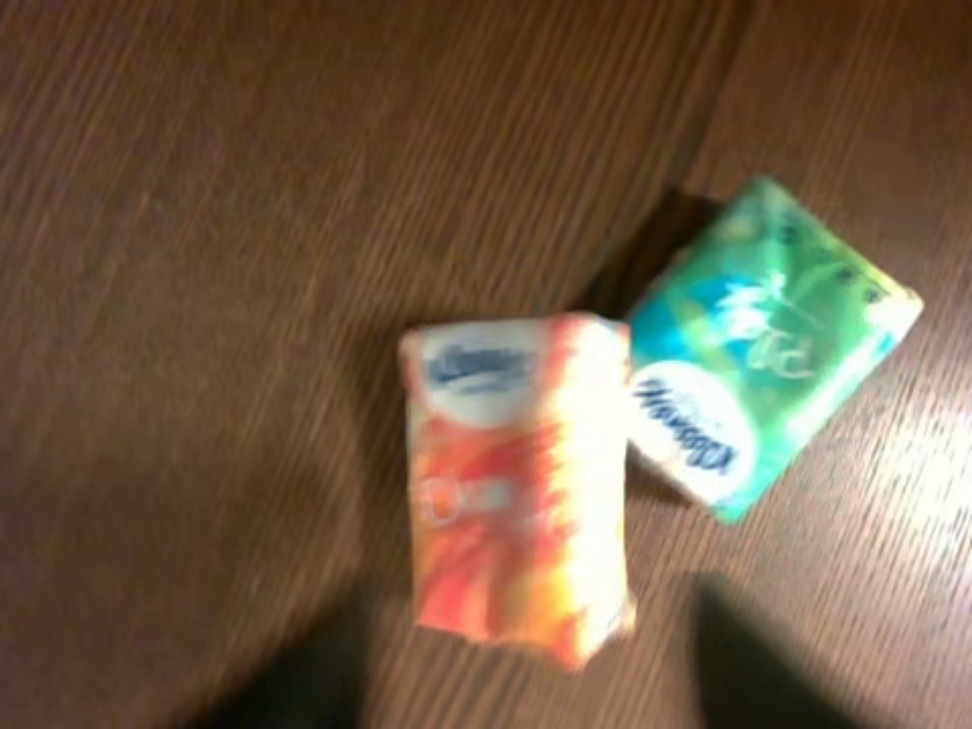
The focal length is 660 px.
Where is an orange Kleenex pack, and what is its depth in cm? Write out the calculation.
Pixel: (517, 383)
Endpoints: (514, 321), (519, 645)
Size in the image = sqrt((519 - 514)^2 + (645 - 321)^2) = 324 px
True size: about 7.3 cm
Depth = focal length * true size / size in the image = 660 * 7.3 / 324 = 14.9 cm
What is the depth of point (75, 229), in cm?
18.5
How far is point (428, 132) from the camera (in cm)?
19.1
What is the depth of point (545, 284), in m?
0.190
